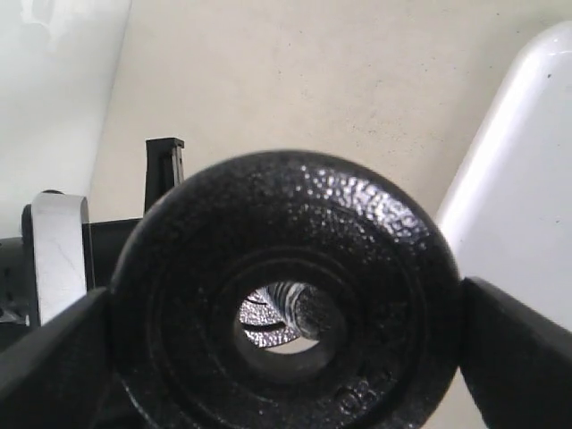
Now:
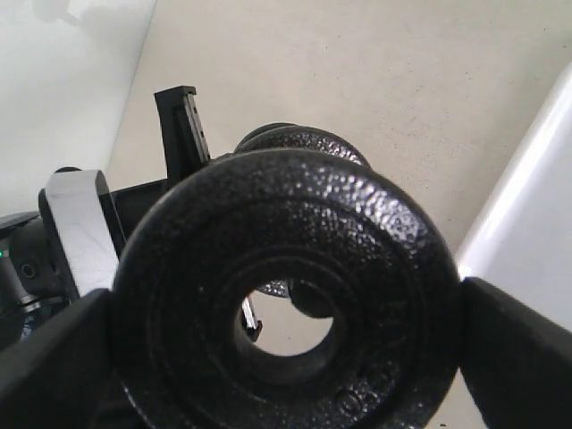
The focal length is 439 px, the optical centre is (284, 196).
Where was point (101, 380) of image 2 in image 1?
on the gripper
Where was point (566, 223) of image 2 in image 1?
[524, 218]
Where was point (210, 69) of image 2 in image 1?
[183, 73]
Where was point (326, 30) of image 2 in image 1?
[288, 27]
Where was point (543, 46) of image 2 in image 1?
[496, 31]
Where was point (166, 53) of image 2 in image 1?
[142, 58]
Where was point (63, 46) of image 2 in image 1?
[37, 58]
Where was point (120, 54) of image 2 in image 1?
[97, 63]
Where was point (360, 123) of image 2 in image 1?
[323, 122]
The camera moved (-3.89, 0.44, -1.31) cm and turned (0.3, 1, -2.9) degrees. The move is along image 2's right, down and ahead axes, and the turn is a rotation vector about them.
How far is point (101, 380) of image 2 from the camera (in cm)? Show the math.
Same point in image 1: it moves with the camera, so can't triangulate
Depth ≈ 10.5 cm
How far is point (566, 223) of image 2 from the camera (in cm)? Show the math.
Same point in image 1: (524, 218)
Lens distortion: small
Corrected for the turn = (524, 218) rotated by (-0.3, -1, 2.9) degrees = (513, 232)
Shift in x = 513 − 566 = -53 px
Pixels from centre = 513 − 284 = 229 px
Depth = (focal length × move right − pixels from centre × move ahead) / shift = (439 × (-3.89) − 229 × (-1.31)) / (-53) = (-1707.71 − (-299.99)) / (-53) = -1407.72 / (-53) = 26.6 cm
